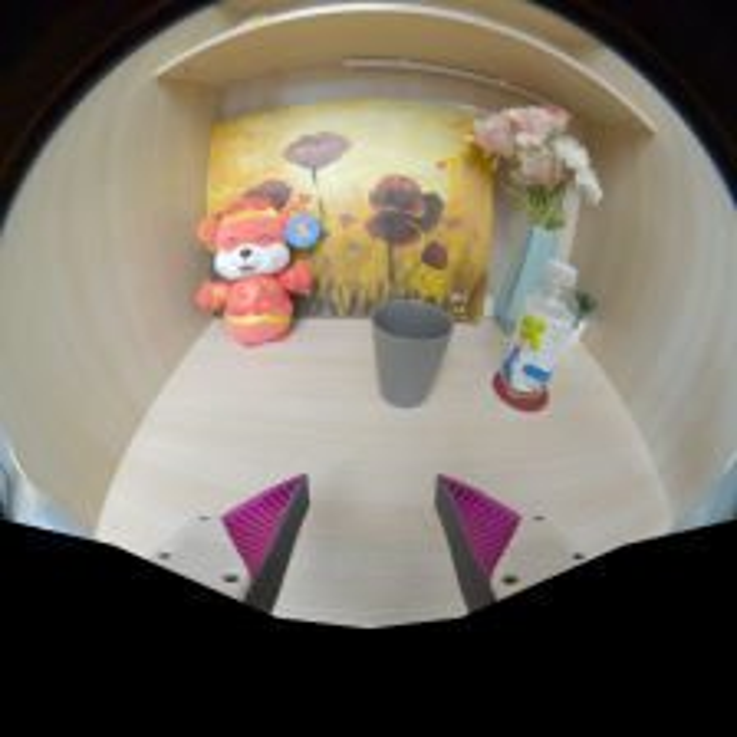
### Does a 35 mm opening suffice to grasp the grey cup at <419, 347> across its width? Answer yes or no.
No

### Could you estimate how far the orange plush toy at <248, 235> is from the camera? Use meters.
0.340

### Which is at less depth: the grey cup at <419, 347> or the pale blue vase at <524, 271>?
grey cup

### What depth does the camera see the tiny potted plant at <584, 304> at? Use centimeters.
42.3

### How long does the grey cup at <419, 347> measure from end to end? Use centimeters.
12.4

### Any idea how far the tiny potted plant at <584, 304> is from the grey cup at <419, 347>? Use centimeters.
40.7

